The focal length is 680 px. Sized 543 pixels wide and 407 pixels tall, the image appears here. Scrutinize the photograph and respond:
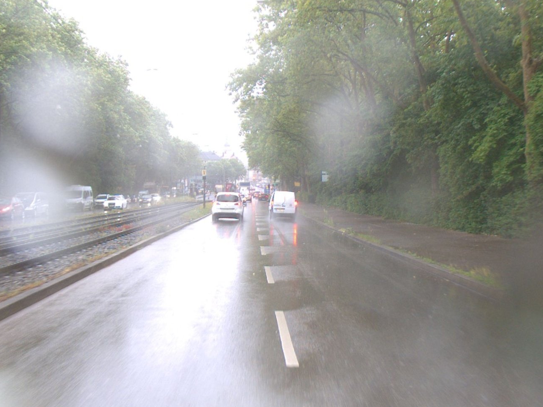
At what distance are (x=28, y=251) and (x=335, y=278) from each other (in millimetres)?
9191

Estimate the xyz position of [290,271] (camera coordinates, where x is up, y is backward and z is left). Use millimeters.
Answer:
(-1369, -14265, -390)

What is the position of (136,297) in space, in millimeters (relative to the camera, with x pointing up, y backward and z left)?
(-1350, -10345, 2050)

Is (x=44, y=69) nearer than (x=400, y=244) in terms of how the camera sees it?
No

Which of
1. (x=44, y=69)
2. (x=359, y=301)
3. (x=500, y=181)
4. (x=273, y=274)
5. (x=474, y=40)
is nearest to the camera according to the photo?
(x=359, y=301)

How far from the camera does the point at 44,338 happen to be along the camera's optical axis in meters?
7.39

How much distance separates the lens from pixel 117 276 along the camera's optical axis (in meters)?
12.9

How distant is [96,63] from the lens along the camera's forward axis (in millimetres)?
77223

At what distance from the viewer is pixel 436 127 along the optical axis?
94.8 ft

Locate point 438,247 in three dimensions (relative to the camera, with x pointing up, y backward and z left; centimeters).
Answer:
(-119, -1925, -475)

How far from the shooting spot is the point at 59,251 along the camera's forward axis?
60.7ft

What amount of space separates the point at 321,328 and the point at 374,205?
37.6 meters

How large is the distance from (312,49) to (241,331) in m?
28.9

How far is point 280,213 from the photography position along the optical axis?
42.8 m

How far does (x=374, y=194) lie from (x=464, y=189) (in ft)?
76.7

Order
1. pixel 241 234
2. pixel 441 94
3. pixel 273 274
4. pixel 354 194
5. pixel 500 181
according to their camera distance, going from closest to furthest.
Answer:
pixel 273 274 → pixel 500 181 → pixel 441 94 → pixel 241 234 → pixel 354 194

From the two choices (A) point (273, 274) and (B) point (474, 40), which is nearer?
(A) point (273, 274)

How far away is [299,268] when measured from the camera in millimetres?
14985

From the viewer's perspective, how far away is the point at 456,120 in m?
25.0

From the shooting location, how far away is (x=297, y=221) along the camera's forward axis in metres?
42.6

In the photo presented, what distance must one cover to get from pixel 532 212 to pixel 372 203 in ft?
89.5

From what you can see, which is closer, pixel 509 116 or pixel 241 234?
pixel 509 116

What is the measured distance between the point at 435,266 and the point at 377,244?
22.7 ft
